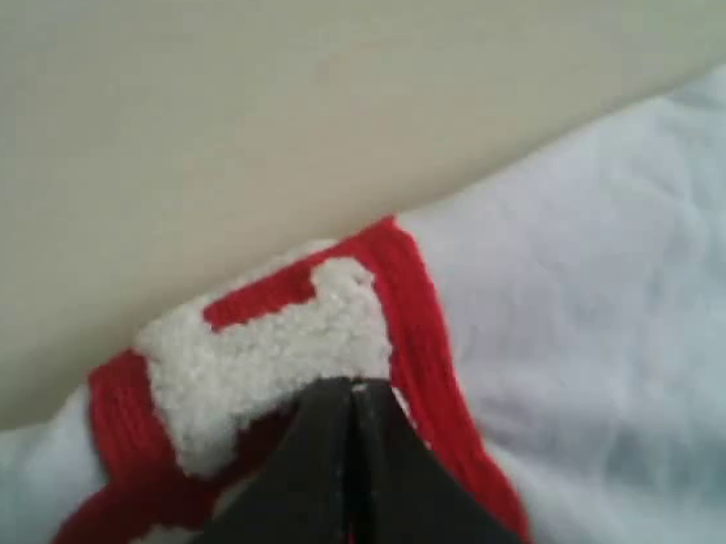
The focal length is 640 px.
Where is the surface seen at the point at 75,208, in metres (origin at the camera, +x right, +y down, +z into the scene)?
(-0.066, -0.015, 0.147)

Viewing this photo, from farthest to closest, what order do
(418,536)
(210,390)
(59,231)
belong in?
(59,231) > (210,390) > (418,536)

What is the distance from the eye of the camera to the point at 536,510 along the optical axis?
0.134 meters

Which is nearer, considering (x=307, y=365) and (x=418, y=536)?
(x=418, y=536)

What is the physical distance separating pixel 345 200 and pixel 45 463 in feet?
0.270

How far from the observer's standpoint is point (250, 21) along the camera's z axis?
16.1 centimetres

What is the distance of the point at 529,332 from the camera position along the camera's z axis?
0.143 meters

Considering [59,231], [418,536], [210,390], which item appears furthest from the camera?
[59,231]

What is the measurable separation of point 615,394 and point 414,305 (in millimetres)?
50

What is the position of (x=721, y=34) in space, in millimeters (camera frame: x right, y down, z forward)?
(94, -62, 171)

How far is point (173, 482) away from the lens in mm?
111

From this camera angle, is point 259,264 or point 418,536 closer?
point 418,536

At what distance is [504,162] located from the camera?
0.518 feet

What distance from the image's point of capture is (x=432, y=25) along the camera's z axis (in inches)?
6.47

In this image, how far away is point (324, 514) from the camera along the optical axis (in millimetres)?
75

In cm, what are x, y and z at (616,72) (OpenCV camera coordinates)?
(6.5, -5.1, 16.6)

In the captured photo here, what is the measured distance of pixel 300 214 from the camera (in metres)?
0.151

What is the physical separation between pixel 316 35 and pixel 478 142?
4.9 centimetres

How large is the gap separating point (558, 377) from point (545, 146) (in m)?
0.057

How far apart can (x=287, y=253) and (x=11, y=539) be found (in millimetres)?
73

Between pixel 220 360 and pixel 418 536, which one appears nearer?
pixel 418 536

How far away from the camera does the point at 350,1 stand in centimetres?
16.4

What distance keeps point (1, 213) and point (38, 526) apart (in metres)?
0.072
